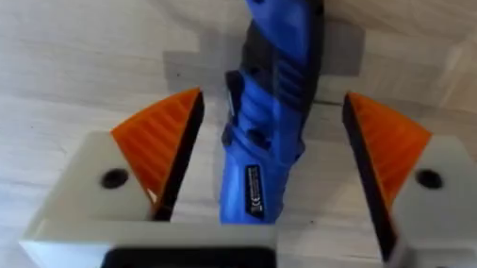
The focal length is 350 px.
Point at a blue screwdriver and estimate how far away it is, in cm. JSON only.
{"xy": [274, 94], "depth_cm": 20.0}
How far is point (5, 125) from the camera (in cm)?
25.2
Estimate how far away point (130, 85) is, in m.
0.238
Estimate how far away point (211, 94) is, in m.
0.244
